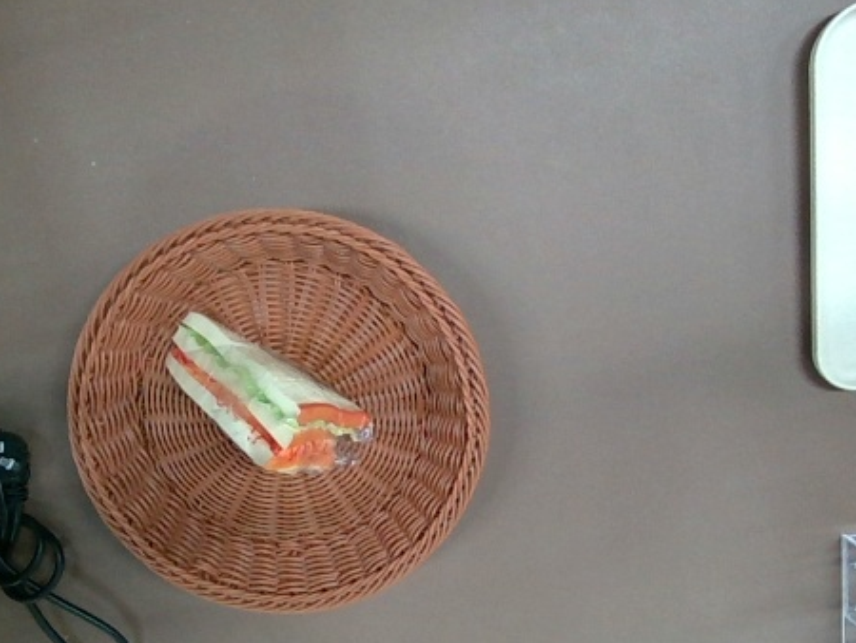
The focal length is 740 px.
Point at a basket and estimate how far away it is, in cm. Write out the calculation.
Position in the image: (387, 299)
Opposite edges: (67, 410), (487, 410)
Apparent span = 487 - 67 = 420 px
Physical span ≈ 29.3 cm
Depth = focal length · physical span / apparent span = 740 · 29.3 / 420 = 51.6 cm
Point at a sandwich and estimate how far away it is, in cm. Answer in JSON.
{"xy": [265, 398], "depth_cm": 45.4}
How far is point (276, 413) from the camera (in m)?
0.443
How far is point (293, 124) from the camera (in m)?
0.512
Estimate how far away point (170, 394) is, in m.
0.551
